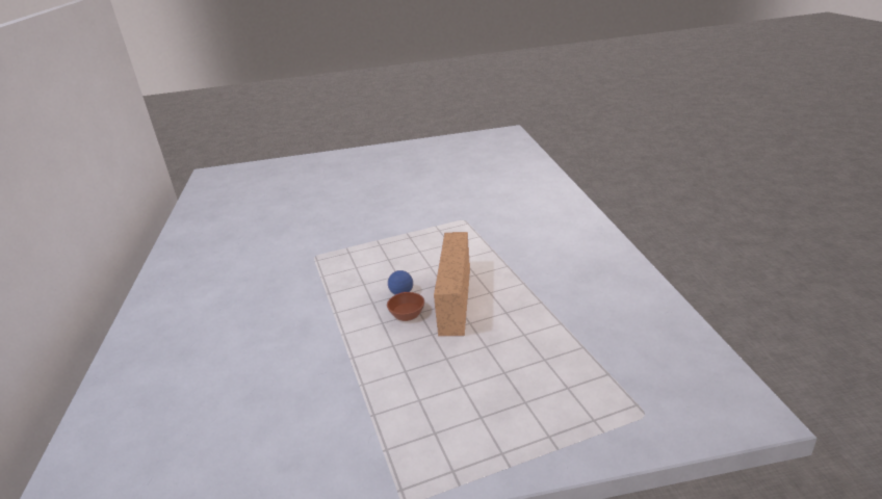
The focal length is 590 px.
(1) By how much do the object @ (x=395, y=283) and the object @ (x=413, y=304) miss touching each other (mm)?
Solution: 6 mm
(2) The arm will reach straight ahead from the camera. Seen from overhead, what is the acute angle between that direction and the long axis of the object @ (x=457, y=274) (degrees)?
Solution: 8 degrees
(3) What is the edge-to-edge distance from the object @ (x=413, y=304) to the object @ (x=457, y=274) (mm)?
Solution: 23 mm
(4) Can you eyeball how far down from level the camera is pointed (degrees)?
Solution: 30 degrees
